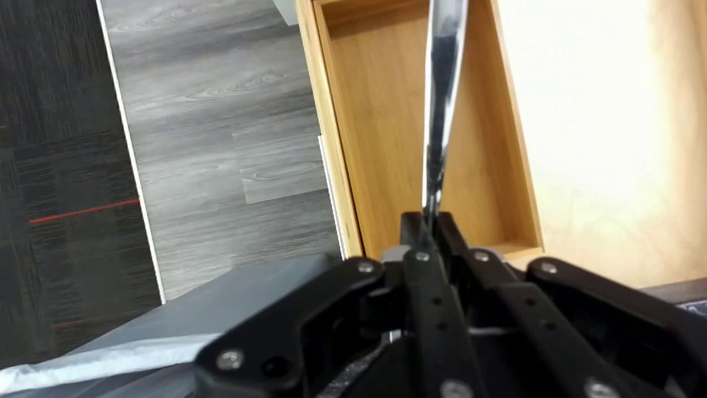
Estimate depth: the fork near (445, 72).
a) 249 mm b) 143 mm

b

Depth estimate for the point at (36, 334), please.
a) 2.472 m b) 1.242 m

b

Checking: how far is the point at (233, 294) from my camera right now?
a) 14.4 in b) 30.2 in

b

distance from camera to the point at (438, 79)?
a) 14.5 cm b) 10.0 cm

a

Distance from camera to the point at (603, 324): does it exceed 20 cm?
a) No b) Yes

a

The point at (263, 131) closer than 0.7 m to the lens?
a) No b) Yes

a

